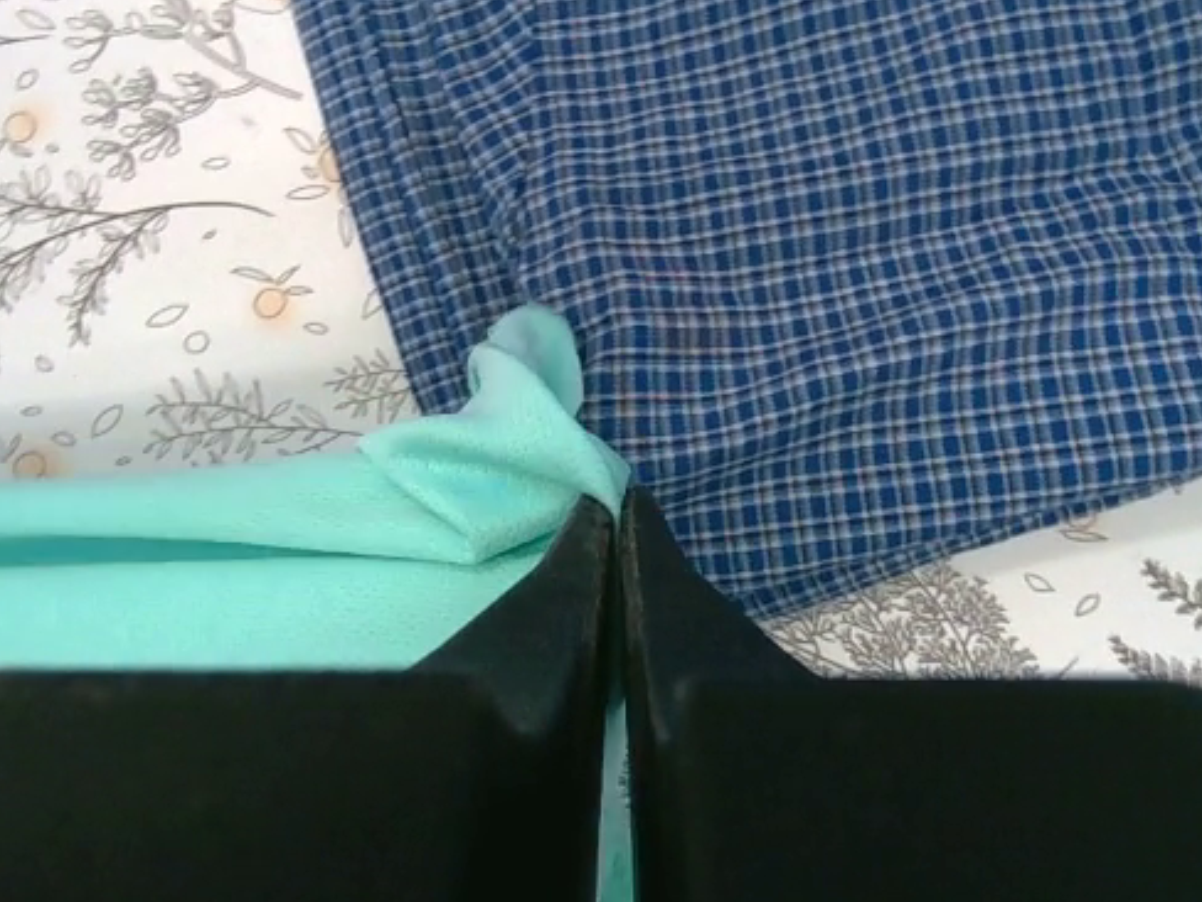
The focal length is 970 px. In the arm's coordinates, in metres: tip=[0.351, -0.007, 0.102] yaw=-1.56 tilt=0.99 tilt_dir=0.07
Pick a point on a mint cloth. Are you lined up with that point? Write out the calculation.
Mint cloth: pixel (326, 560)
Where the gripper would land if lowered vertically: (658, 505)
Offset right in the image ~ -0.066 m
Offset up in the image ~ -0.011 m
Image right, in the arm's axes = (cos(yaw), sin(yaw)) = (cos(-1.56), sin(-1.56)) = (0.011, -1.000)
Image up, in the arm's axes = (-sin(yaw), cos(yaw)) = (1.000, 0.011)
Move = offset right * image right + offset up * image up = -0.066 * (0.011, -1.000) + (-0.011) * (1.000, 0.011) = (-0.012, 0.066) m
Target = tip + move = (0.351, -0.007) + (-0.012, 0.066) = (0.339, 0.059) m
Distance to move = sqrt((-0.012)**2 + 0.066**2) = 0.067 m
Lined up (within 0.02 m)? 0.067 >= 0.02, so no
